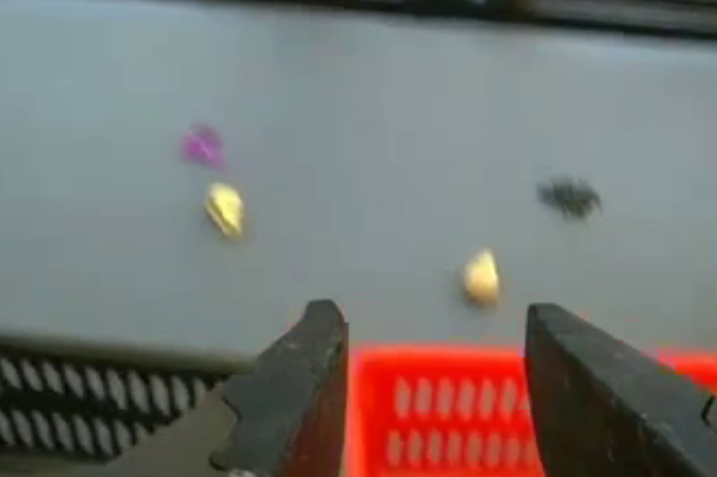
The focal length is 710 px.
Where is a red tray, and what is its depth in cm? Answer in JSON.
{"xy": [443, 451], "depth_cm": 24.5}
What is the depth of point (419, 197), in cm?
36.8
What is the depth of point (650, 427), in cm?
6.5
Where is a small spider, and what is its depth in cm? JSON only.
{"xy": [565, 194], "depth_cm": 37.6}
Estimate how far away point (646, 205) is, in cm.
37.8
